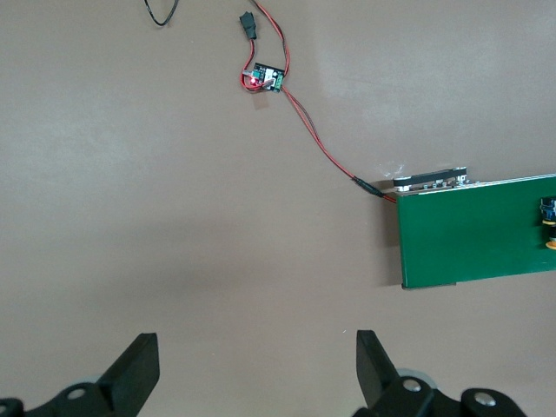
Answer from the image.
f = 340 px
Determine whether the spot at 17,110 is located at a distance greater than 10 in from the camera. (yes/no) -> yes
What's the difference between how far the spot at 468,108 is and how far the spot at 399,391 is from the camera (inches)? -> 17.4 in
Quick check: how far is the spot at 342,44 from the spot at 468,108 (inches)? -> 9.1 in
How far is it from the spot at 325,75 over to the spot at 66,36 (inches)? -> 16.6 in
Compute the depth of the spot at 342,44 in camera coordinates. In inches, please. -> 21.0 in
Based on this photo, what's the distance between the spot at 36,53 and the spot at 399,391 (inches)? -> 27.3 in
